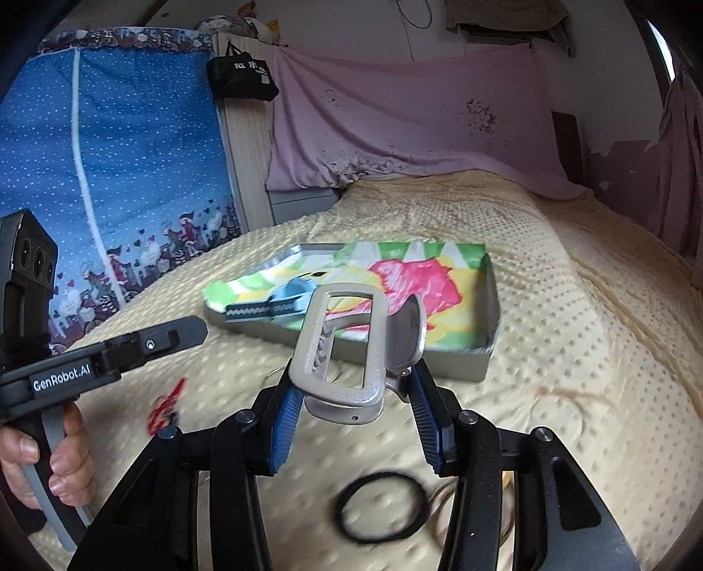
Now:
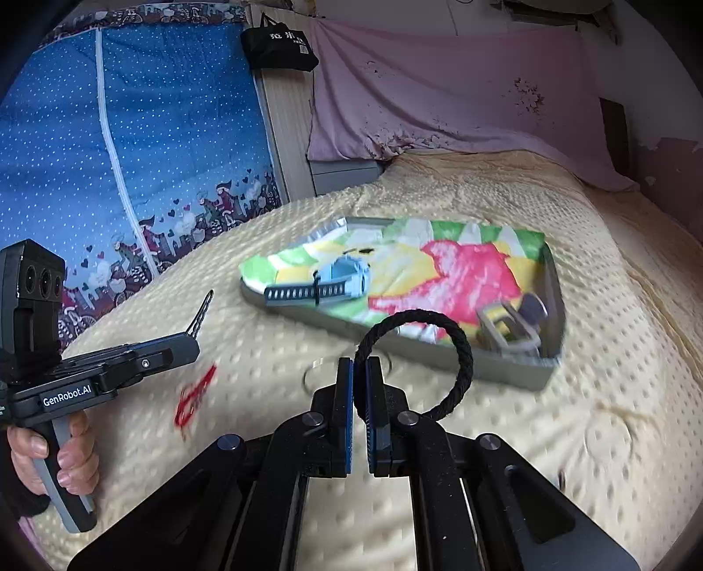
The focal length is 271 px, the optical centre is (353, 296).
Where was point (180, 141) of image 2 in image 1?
[146, 171]
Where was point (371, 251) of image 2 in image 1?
[324, 273]
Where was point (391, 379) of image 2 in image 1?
[340, 383]
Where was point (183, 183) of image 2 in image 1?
[148, 213]
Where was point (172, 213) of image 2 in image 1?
[137, 243]
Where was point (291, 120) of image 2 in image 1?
[251, 150]
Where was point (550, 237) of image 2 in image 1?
[494, 248]
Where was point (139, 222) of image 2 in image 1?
[107, 251]
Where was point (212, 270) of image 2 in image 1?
[178, 296]
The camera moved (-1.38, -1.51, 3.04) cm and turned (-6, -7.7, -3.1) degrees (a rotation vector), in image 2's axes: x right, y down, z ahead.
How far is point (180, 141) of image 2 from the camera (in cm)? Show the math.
In image 1: (146, 171)
Lens distortion: too large to triangulate
Estimated depth: about 73.9 cm
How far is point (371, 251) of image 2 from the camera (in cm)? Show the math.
In image 1: (324, 273)
Lens distortion: small
Corrected for the turn = (324, 273) rotated by (6, 7.7, 3.1) degrees = (362, 244)
Shift in x = 362 - 371 = -9 px, too small to triangulate
Estimated depth: about 40.9 cm
